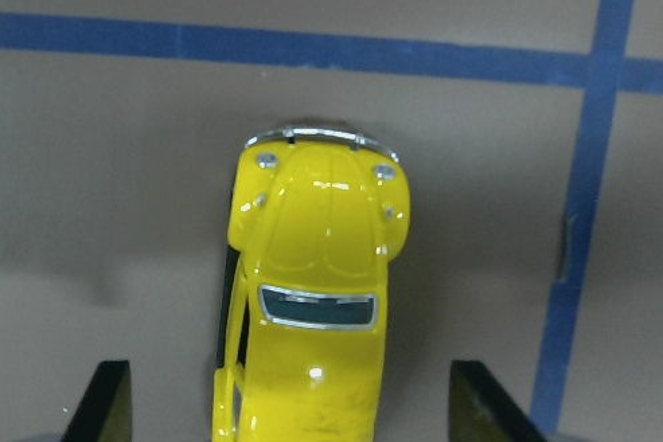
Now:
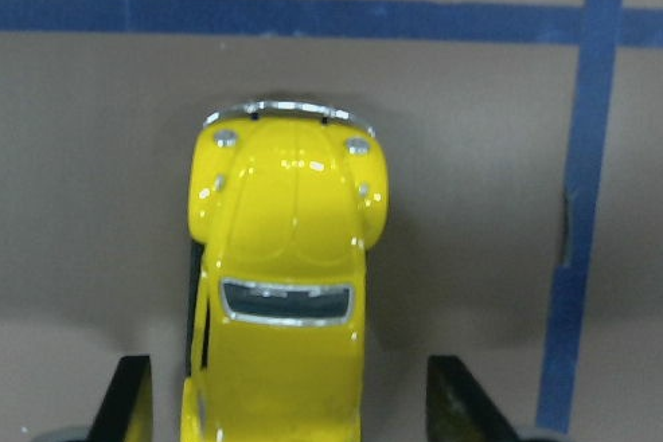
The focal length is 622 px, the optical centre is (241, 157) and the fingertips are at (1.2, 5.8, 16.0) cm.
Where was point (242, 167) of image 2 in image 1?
[282, 187]
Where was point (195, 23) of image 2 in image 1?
[240, 53]
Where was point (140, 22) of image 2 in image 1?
[190, 49]
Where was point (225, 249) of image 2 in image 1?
[263, 259]
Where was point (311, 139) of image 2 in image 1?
[343, 164]
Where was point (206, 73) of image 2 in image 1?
[248, 97]
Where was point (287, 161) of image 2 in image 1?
[321, 183]
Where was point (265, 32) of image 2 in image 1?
[303, 64]
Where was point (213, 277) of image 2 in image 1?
[252, 283]
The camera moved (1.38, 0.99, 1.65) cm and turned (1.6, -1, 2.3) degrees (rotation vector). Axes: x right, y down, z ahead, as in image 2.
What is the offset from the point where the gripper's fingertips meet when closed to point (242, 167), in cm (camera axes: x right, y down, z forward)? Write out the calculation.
In image 1: (282, 187)
Lens distortion: small
With the camera's turn undone = (282, 187) rotated by (-1.6, 1, -2.3) degrees = (295, 203)
Parallax in x = 295 − 242 = 53 px
Pixels from centre = 295 − 241 = 54 px
Depth = (focal length × move right − pixels from centre × move ahead) ÷ parallax = (622 × 1.38 − 54 × 1.65) ÷ 53 = (858.36 − 89.1) ÷ 53 = 769.26 ÷ 53 = 14.5 cm
Right of the camera = (x − centre x) × depth ÷ focal length = (242 − 241) × 14.5 ÷ 622 = 0.0 cm
Down from the camera = (y − centre y) × depth ÷ focal length = (167 − 157) × 14.5 ÷ 622 = 0.2 cm
From the fingertips = (right, down, depth) − fingertips = (0.0, 0.2, 14.5) − (1.2, 5.8, 16.0) = (-1.2, -5.6, -1.5) cm
Would the fingertips close on that exact spot? no
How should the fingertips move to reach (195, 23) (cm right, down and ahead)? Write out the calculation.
In image 1: (240, 53)
Lens distortion: small
With the camera's turn undone = (240, 53) rotated by (-1.6, 1, -2.3) degrees = (247, 71)
Parallax in x = 247 − 195 = 52 px
Pixels from centre = 247 − 241 = 6 px
Depth = (focal length × move right − pixels from centre × move ahead) ÷ parallax = (622 × 1.38 − 6 × 1.65) ÷ 52 = (858.36 − 9.9) ÷ 52 = 848.46 ÷ 52 = 16.3 cm
Right of the camera = (x − centre x) × depth ÷ focal length = (195 − 241) × 16.3 ÷ 622 = -1.2 cm
Down from the camera = (y − centre y) × depth ÷ focal length = (23 − 157) × 16.3 ÷ 622 = -3.5 cm
From the fingertips = (right, down, depth) − fingertips = (-1.2, -3.5, 16.3) − (1.2, 5.8, 16.0) = (-2.4, -9.3, 0.3) cm
Would the fingertips close on that exact spot? no
